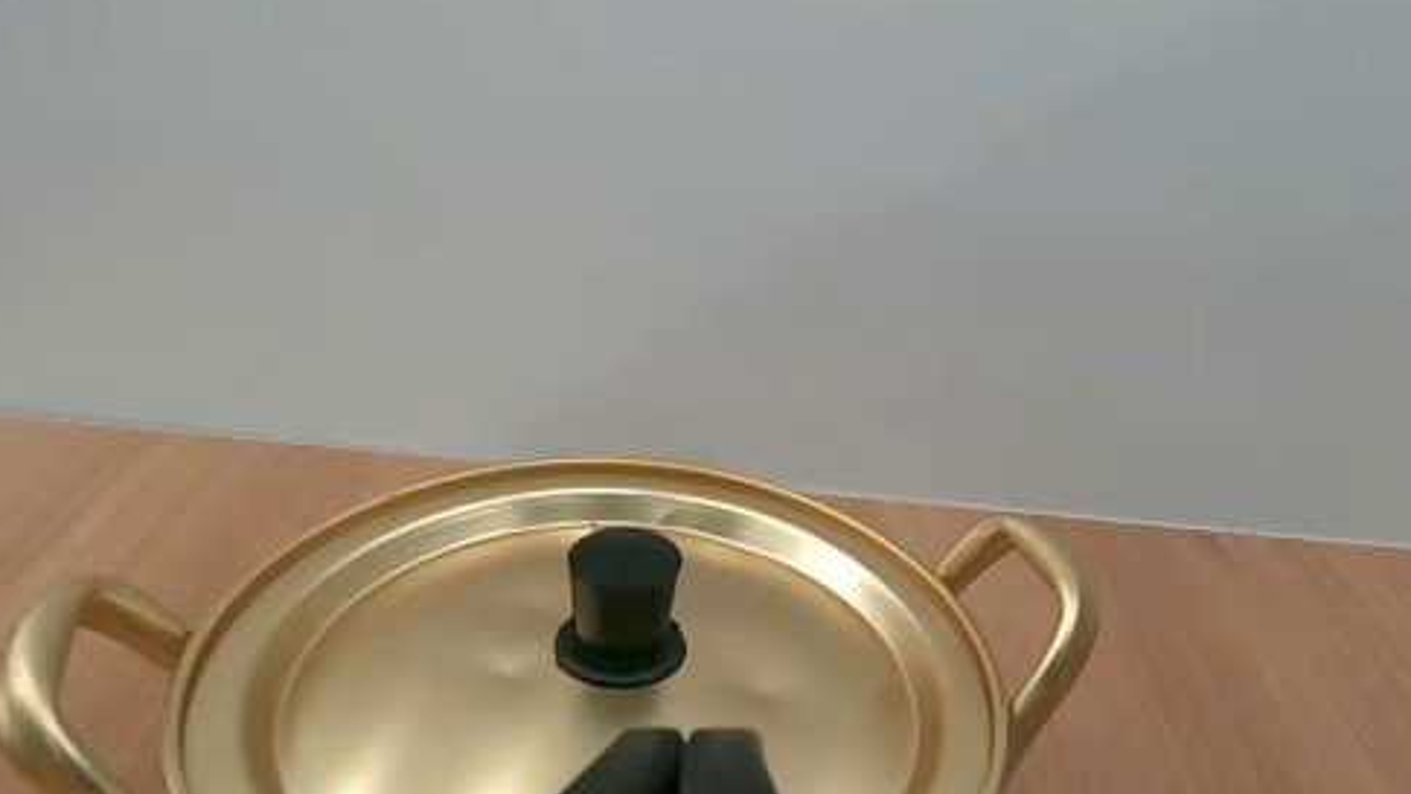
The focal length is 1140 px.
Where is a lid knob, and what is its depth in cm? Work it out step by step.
Pixel: (621, 644)
Opposite edges: (621, 527), (621, 687)
Span in the image = 687 - 527 = 160 px
Real span ~ 3.1 cm
Distance from the camera = focal length * real span / span in the image = 1140 * 3.1 / 160 = 22.1 cm
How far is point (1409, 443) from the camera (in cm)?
44.3
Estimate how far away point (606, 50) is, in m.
0.361
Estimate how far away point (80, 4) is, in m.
0.350
